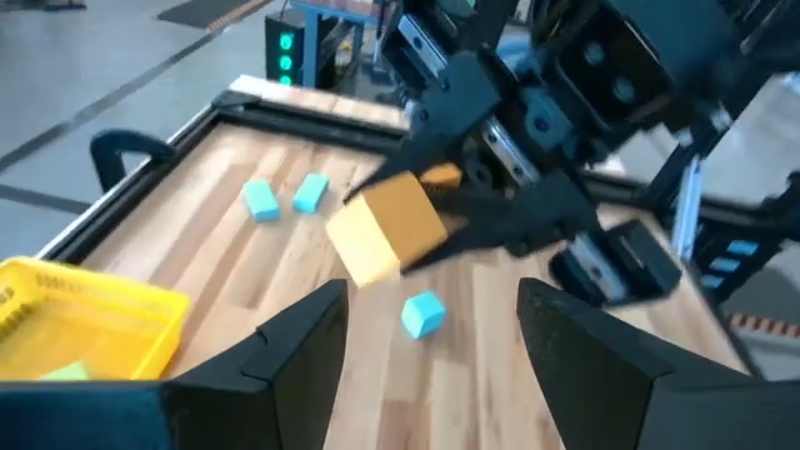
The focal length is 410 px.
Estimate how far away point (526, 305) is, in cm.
10.1
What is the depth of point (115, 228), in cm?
45.3
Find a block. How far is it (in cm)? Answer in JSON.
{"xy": [381, 231], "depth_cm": 14.1}
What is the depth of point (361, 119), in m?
0.72
